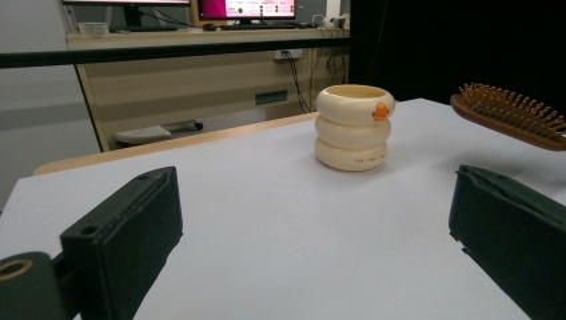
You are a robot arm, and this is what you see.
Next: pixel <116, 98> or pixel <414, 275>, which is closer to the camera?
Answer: pixel <414, 275>
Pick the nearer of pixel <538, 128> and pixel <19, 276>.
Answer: pixel <19, 276>
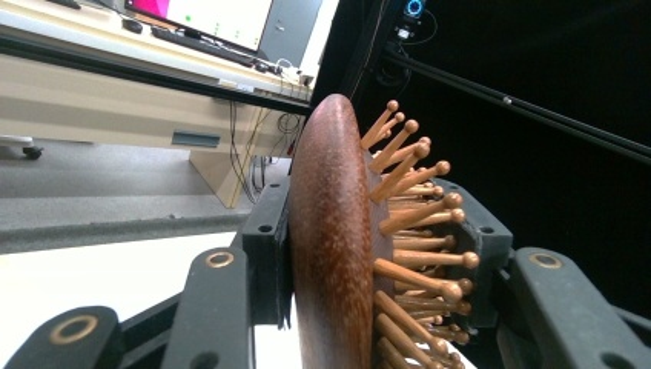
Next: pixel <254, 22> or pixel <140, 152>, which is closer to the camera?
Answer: pixel <254, 22>
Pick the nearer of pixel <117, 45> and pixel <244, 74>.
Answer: pixel <117, 45>
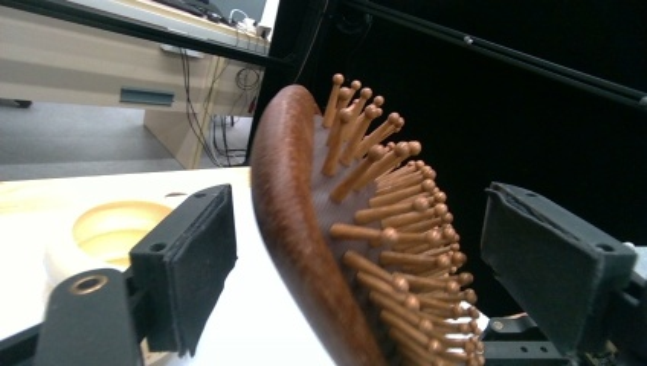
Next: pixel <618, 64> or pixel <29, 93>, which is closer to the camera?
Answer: pixel <618, 64>
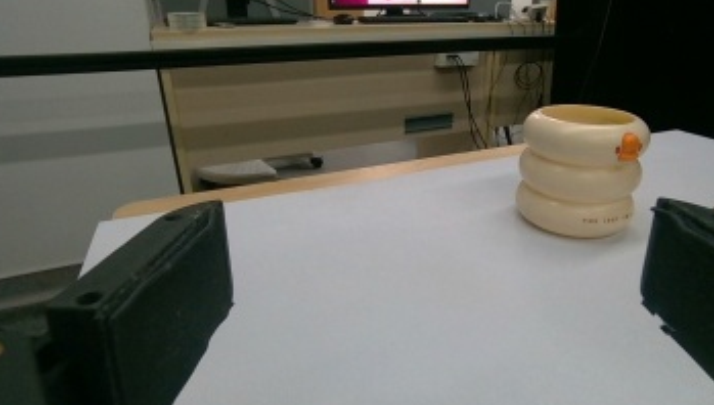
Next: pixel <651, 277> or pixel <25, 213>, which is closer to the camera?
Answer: pixel <651, 277>
